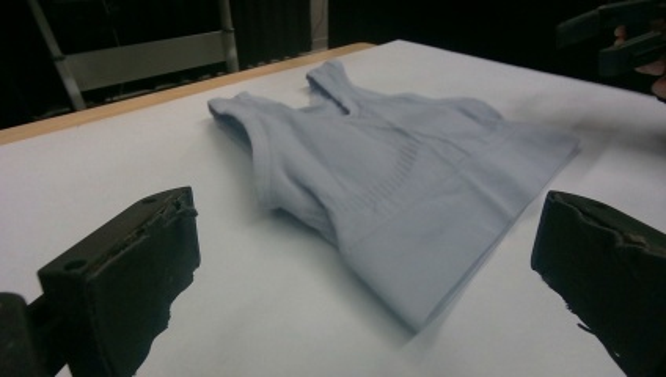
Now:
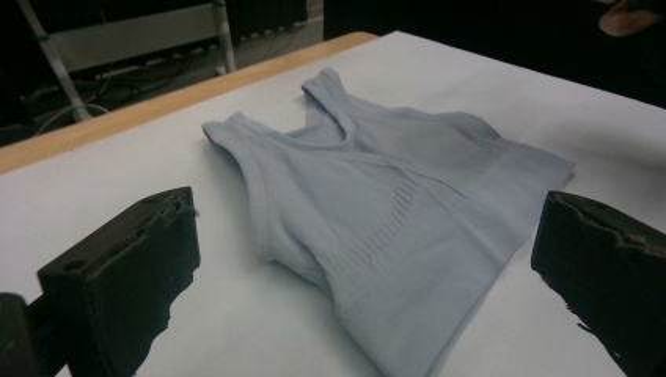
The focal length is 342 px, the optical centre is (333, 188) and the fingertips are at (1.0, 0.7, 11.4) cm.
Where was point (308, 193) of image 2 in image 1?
[312, 148]
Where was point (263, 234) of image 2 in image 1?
[265, 179]
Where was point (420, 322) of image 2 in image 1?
[427, 262]
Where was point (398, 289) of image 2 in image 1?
[404, 232]
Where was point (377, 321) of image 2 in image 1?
[383, 257]
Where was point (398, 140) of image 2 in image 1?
[400, 117]
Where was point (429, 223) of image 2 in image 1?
[434, 177]
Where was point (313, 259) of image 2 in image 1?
[316, 202]
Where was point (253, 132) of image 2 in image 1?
[258, 103]
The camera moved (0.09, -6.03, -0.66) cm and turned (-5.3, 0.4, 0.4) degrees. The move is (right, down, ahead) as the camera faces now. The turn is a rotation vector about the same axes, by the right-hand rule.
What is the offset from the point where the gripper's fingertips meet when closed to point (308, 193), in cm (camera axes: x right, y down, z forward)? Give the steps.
Match in image 1: (312, 148)
Lens distortion: small
Without the rotation = (312, 148) rotated by (5.3, -0.4, -0.4) degrees = (309, 116)
Disparity in y = 116 − 193 = -77 px
Pixels from centre = 116 − 188 = -72 px
Depth = (focal length × move down − pixels from centre × move ahead) / disparity = (342 × (-6.03) − (-72) × (-0.66)) / (-77) = (-2062.26 − 47.52) / (-77) = -2109.78 / (-77) = 27.4 cm
Right of the camera = (x − centre x) × depth / focal length = (308 − 333) × 27.4 / 342 = -2.0 cm
Down from the camera = (y − centre y) × depth / focal length = (193 − 188) × 27.4 / 342 = 0.4 cm
Offset = (right, down, depth) − fingertips = (-2.0, 0.4, 27.4) − (1.0, 0.7, 11.4) = (-3.0, -0.3, 16.0) cm
Is that point where the fingertips would close? no
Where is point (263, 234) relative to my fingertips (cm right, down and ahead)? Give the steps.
Match in image 1: (265, 179)
Lens distortion: small
Without the rotation = (265, 179) rotated by (5.3, -0.4, -0.4) degrees = (262, 148)
Disparity in y = 148 − 234 = -86 px
Pixels from centre = 148 − 188 = -40 px
Depth = (focal length × move down − pixels from centre × move ahead) / disparity = (342 × (-6.03) − (-40) × (-0.66)) / (-86) = (-2062.26 − 26.4) / (-86) = -2088.66 / (-86) = 24.3 cm
Right of the camera = (x − centre x) × depth / focal length = (263 − 333) × 24.3 / 342 = -5.0 cm
Down from the camera = (y − centre y) × depth / focal length = (234 − 188) × 24.3 / 342 = 3.3 cm
Offset = (right, down, depth) − fingertips = (-5.0, 3.3, 24.3) − (1.0, 0.7, 11.4) = (-6.0, 2.6, 12.9) cm
Is that point where the fingertips would close? no
